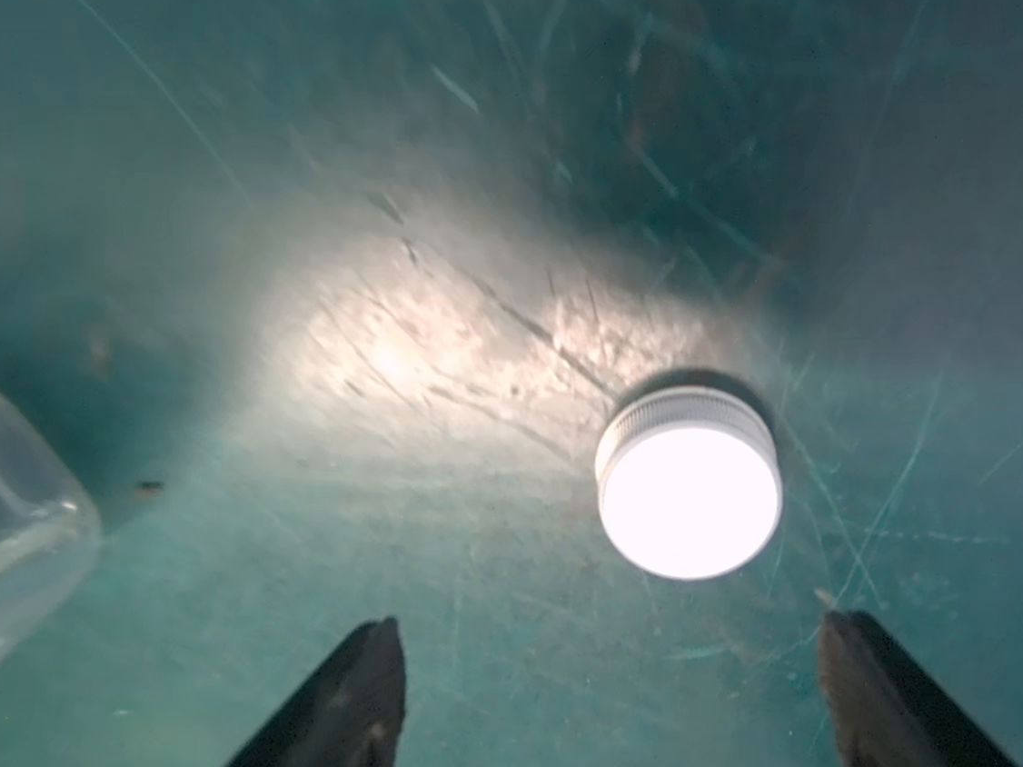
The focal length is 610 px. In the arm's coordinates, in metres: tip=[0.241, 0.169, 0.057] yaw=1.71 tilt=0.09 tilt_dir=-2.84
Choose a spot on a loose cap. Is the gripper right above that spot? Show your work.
Loose cap: at (688, 499)
Spot straight below the gripper: (607, 493)
Error right in the picture: about 0.017 m
Error up in the picture: about -0.001 m
Picture right, in the arm's axes = (cos(yaw), sin(yaw)) = (cos(1.71), sin(1.71)) = (-0.139, 0.990)
Picture up, in the arm's axes = (-sin(yaw), cos(yaw)) = (-0.990, -0.139)
Move = error right * picture right + error up * picture up = 0.017 * (-0.139, 0.990) + (-0.001) * (-0.990, -0.139) = (-0.001, 0.017) m
Target = tip + move = (0.241, 0.169) + (-0.001, 0.017) = (0.240, 0.186) m
Distance to move = sqrt((-0.001)^2 + 0.017^2) = 0.017 m
Lined up (within 0.02 m)? 0.017 < 0.02, so yes
